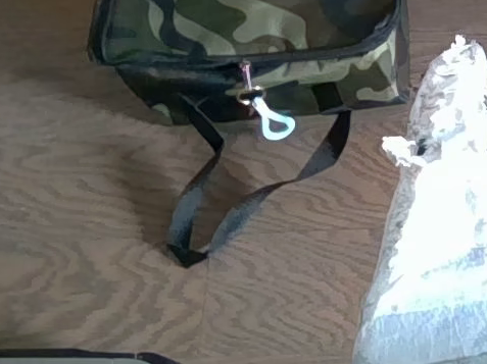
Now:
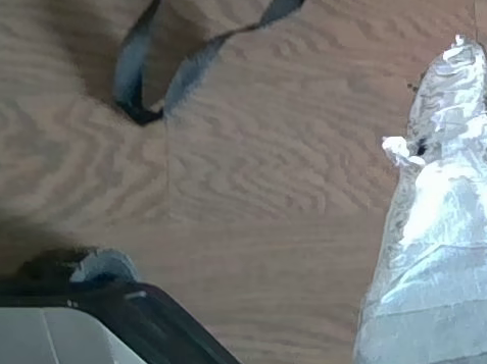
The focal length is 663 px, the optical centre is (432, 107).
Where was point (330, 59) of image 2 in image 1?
[355, 212]
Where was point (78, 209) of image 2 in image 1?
[116, 343]
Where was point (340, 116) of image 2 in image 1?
[361, 261]
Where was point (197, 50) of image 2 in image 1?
[242, 202]
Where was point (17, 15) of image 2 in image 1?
[95, 173]
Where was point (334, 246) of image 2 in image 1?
out of view
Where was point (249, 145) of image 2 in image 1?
[279, 285]
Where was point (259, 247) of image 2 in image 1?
out of view
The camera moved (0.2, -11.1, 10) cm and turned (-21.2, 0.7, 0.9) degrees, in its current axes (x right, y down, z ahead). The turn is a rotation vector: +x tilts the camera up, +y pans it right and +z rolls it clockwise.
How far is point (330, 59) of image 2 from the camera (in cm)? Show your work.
Match in image 1: (355, 212)
Lens distortion: small
Without the rotation = (355, 212) rotated by (21.2, -0.7, -0.9) degrees = (346, -35)
Disparity in y = -35 − 59 = -94 px
Pixels from centre = -35 − 107 = -142 px
Depth = (focal length × move down − pixels from centre × move ahead) / disparity = (663 × (-11.1) − (-142) × 10) / (-94) = (-7359.3 − (-1420)) / (-94) = -5939.3 / (-94) = 63.2 cm
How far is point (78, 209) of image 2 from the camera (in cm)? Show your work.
Match in image 1: (116, 343)
Lens distortion: small
Without the rotation = (116, 343) rotated by (21.2, -0.7, -0.9) degrees = (127, 94)
Disparity in y = 94 − 209 = -115 px
Pixels from centre = 94 − 107 = -13 px
Depth = (focal length × move down − pixels from centre × move ahead) / disparity = (663 × (-11.1) − (-13) × 10) / (-115) = (-7359.3 − (-130)) / (-115) = -7229.3 / (-115) = 62.9 cm
